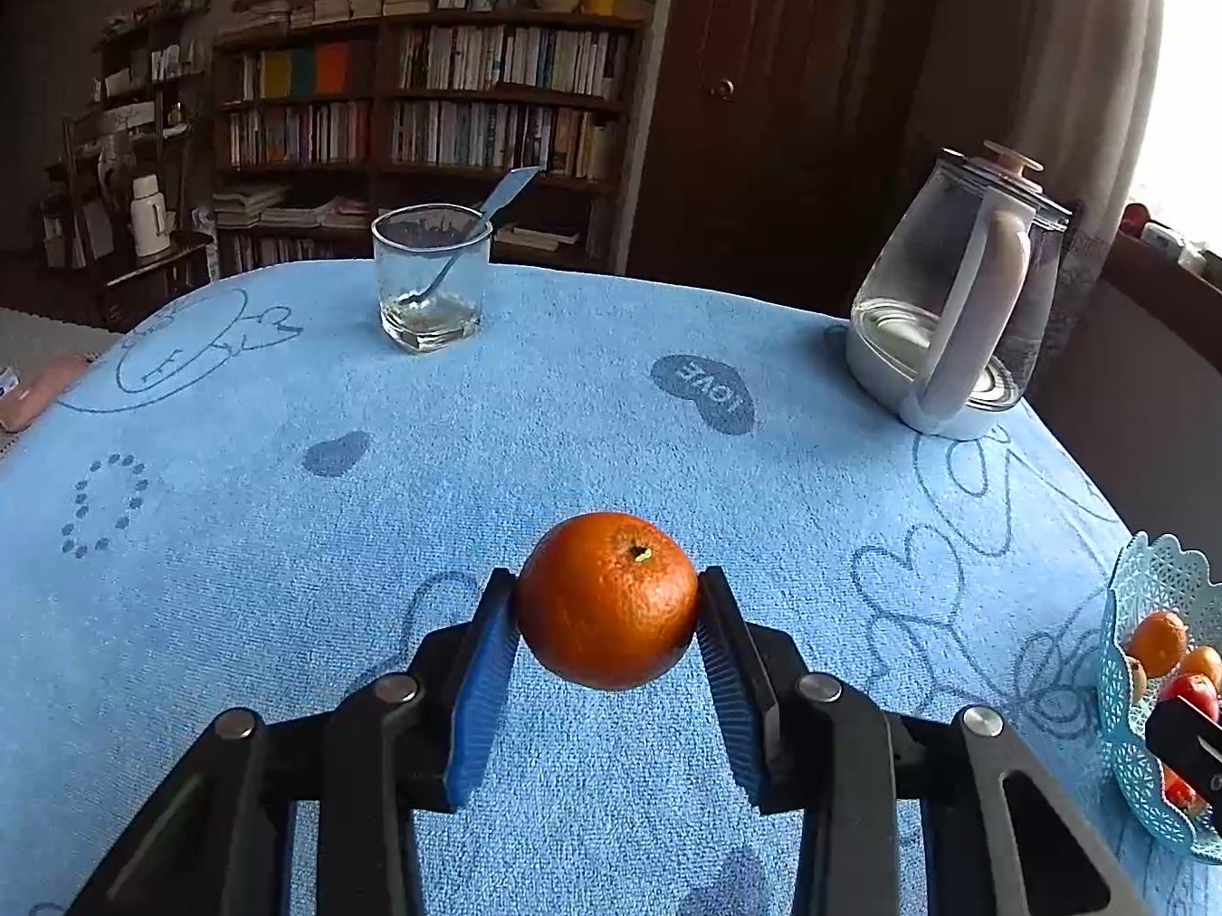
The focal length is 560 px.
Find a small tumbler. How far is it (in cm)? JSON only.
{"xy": [429, 298], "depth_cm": 31.5}
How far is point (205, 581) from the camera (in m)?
0.175
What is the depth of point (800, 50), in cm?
135.9
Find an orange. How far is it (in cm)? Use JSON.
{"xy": [605, 587], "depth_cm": 10.2}
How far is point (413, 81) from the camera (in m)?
1.448
